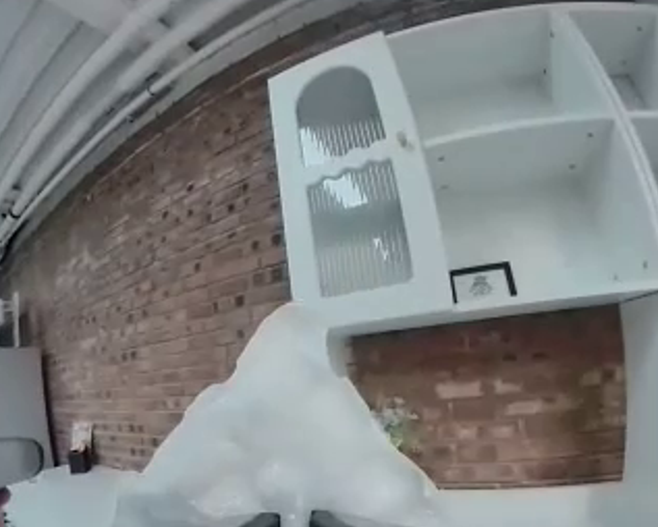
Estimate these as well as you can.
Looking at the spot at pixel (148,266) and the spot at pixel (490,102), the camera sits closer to the spot at pixel (490,102).
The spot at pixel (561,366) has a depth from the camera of 648 mm.
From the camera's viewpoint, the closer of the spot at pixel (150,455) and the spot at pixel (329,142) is the spot at pixel (329,142).
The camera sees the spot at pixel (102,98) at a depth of 1241 mm.
